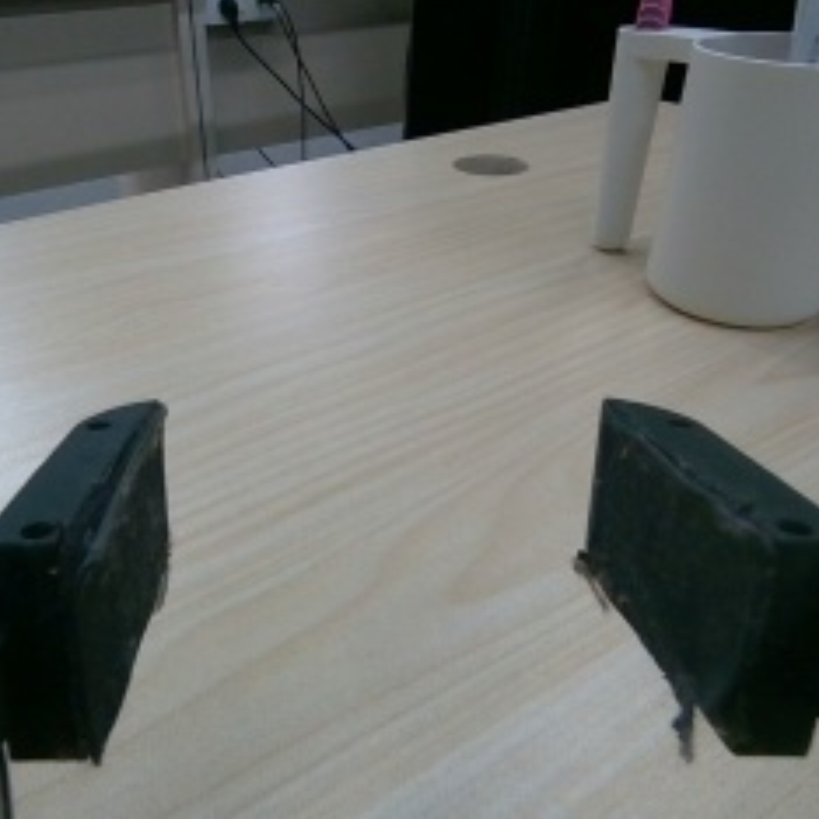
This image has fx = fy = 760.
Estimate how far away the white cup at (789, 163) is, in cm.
27.0
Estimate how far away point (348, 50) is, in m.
1.653
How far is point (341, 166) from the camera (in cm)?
50.0
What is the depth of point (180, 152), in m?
1.600
